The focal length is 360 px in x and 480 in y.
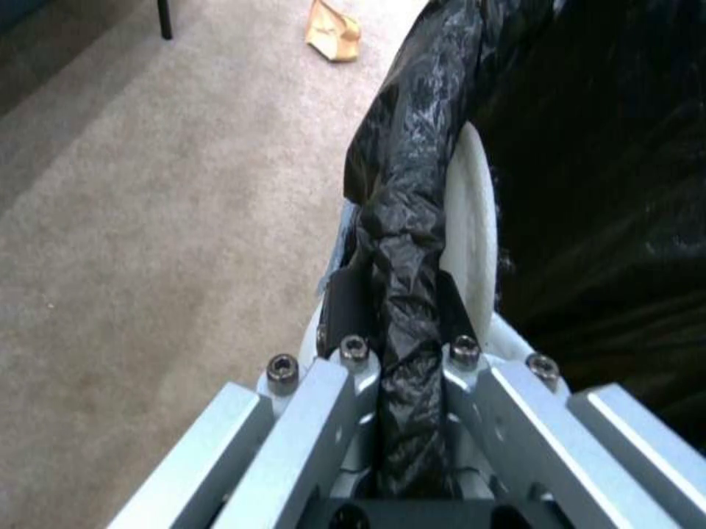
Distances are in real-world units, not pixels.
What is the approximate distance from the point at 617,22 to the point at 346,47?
915 mm

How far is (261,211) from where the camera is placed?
67.9 cm

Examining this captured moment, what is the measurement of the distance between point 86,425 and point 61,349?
0.306 feet

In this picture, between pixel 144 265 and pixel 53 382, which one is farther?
pixel 144 265

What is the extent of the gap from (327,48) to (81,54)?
1.853 feet

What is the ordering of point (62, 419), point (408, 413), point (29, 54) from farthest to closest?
point (29, 54)
point (62, 419)
point (408, 413)

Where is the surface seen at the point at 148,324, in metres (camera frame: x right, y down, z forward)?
(-0.295, 0.066, 0.522)

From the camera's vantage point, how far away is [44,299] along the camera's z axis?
50.4 cm

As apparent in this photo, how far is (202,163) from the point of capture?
702 millimetres

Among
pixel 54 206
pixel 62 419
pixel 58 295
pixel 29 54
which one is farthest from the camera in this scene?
pixel 29 54

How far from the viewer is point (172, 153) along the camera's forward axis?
69.6 centimetres

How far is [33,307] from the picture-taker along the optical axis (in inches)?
19.49

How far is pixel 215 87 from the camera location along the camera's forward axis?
82.8 centimetres

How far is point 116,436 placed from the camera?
1.459 feet

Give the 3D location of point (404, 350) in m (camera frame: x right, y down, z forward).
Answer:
(0.014, 0.017, 0.095)

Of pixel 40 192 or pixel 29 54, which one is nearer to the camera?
pixel 40 192

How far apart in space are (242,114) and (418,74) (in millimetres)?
759

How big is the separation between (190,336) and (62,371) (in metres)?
0.154

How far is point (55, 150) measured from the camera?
634 millimetres

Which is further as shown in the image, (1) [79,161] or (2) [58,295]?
(1) [79,161]

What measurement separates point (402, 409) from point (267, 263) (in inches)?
22.03

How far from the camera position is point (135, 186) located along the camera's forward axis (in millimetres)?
636

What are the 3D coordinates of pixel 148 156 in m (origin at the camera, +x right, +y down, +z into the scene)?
(-0.382, -0.153, 0.678)
